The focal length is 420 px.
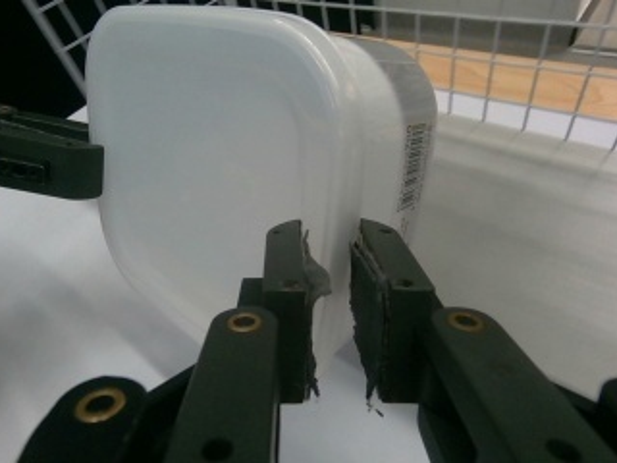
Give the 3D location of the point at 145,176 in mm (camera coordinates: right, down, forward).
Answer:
(-69, -23, 175)

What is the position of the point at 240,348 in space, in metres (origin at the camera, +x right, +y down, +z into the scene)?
(-0.011, 0.018, 0.064)

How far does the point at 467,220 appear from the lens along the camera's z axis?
238mm

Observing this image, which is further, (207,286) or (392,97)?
(207,286)

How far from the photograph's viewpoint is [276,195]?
0.417 feet

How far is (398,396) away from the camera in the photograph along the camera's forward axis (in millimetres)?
81

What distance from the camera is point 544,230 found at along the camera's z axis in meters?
0.225

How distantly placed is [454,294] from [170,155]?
14.9 centimetres

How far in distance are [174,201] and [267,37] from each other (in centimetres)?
9.0

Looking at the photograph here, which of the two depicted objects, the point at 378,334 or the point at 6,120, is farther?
the point at 6,120

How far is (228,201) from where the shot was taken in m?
0.152

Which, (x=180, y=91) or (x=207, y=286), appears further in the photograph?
(x=207, y=286)

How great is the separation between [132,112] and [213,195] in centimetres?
5.0

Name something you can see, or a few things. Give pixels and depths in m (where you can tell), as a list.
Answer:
- barcode label [413, 164]
- container [213, 145]: 0.146 m

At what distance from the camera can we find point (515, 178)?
25.2cm

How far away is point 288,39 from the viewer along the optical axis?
9.7 centimetres

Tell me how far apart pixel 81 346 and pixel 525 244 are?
263 mm

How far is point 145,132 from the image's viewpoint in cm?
16.7
